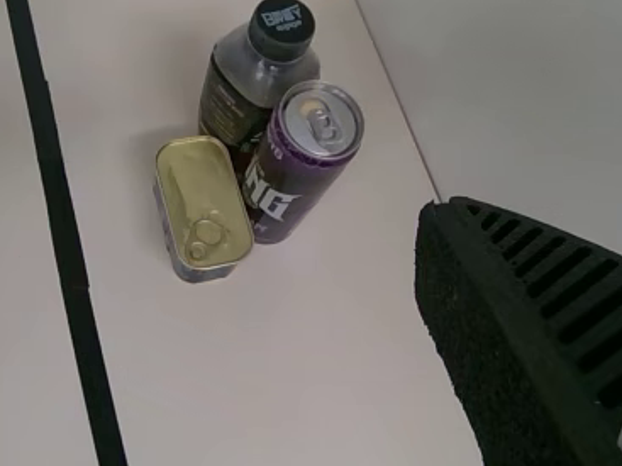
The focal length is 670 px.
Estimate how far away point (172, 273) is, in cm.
50.0
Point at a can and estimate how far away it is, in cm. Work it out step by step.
Pixel: (311, 141)
Edges: (264, 137), (326, 187)
Apparent span = √((326 - 264)² + (187 - 137)²) = 80 px
Physical span ≈ 5.1 cm
Distance = focal length × physical span / apparent span = 670 × 5.1 / 80 = 42.7 cm
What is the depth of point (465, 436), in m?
0.492
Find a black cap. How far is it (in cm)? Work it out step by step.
Pixel: (283, 24)
Edges: (268, 56), (296, 0)
Apparent span = √((296 - 268)² + (56 - 0)²) = 63 px
Physical span ≈ 4.0 cm
Distance = focal length × physical span / apparent span = 670 × 4.0 / 63 = 42.5 cm
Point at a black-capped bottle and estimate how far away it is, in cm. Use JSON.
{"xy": [265, 56], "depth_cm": 42.0}
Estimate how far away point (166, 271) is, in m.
0.500
